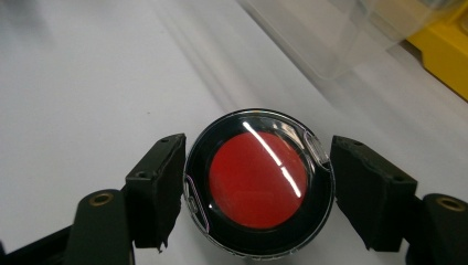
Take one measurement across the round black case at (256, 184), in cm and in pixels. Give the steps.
Actual size ≈ 5.0 cm
Opposite edges: (184, 184), (333, 184)
Size in the image = 333 - 184 = 149 px
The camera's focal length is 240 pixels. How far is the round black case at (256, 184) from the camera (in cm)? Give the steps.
Distance = focal length · actual size / size in the image = 240 · 5.0 / 149 = 8.1 cm
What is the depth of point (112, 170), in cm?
14.2
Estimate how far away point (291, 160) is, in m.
0.08
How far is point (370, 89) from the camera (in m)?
0.16
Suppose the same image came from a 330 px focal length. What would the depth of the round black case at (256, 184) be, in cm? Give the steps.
Distance = focal length · actual size / size in the image = 330 · 5.0 / 149 = 11.1 cm
